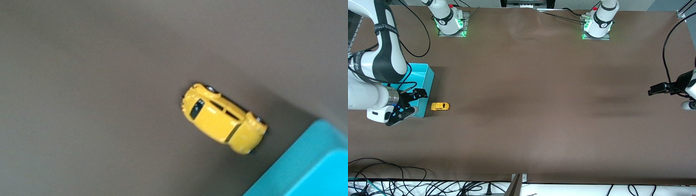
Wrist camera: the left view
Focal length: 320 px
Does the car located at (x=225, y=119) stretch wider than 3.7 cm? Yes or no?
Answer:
Yes
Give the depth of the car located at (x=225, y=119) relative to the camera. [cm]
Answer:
36.4
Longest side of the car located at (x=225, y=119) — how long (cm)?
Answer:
10.7
